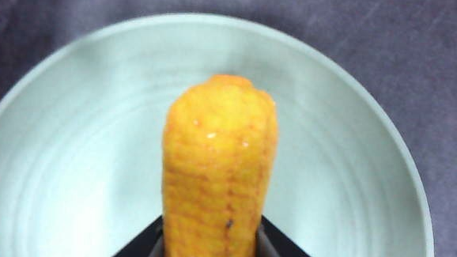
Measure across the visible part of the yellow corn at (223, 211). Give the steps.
Actual span ≈ 3.0 cm
Edge pixels: (164, 210), (261, 212)
Span in the image = √((261 − 164)² + (212 − 210)²) = 97 px
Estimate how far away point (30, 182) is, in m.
0.162
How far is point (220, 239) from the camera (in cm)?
10.2
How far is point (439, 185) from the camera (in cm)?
17.5
